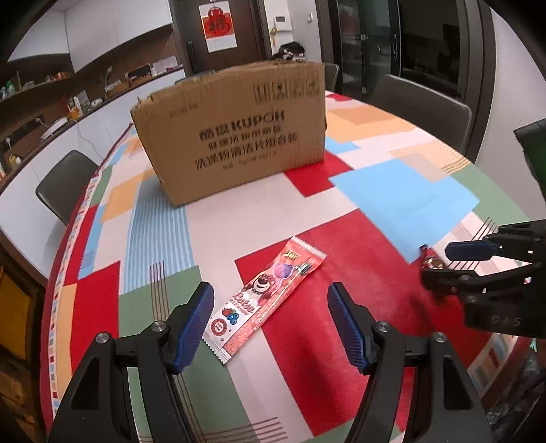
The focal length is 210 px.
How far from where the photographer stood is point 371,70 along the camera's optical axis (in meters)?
1.154

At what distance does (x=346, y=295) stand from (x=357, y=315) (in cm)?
1.7

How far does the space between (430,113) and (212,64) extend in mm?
2318

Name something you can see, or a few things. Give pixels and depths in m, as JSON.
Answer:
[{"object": "long pink lolly packet", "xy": [264, 300], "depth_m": 0.163}, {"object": "cardboard box", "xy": [235, 133], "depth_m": 0.224}]

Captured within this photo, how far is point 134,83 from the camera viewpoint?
1.276m

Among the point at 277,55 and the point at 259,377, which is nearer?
the point at 259,377

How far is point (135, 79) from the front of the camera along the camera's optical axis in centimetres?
127.7

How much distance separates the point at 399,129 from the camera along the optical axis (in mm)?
379

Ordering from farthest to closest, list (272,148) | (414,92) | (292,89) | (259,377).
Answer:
1. (414,92)
2. (272,148)
3. (292,89)
4. (259,377)

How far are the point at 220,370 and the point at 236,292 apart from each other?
0.072 metres

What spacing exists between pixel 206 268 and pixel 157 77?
2.045m

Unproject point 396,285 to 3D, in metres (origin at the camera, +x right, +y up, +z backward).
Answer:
(0.114, -0.048, -0.162)

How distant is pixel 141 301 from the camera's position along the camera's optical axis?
0.183 meters

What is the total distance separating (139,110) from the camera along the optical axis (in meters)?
0.160

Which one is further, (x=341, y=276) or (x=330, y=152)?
(x=330, y=152)

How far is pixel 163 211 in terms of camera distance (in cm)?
27.5

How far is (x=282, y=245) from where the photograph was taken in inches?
8.27

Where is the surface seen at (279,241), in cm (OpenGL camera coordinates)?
(0.9, -1.0, -21.4)
